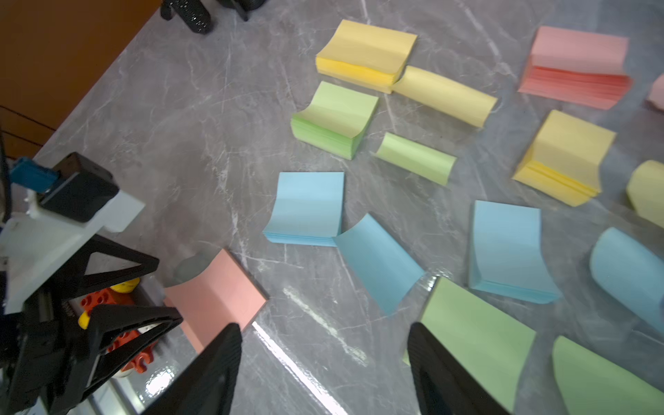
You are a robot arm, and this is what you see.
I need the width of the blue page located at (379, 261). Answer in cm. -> 4.9 cm
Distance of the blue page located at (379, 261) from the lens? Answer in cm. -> 22.5 cm
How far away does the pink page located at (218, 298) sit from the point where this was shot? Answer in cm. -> 25.3 cm
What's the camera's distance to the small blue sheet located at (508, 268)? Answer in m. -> 0.190 m
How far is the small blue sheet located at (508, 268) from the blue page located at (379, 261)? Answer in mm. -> 104 mm
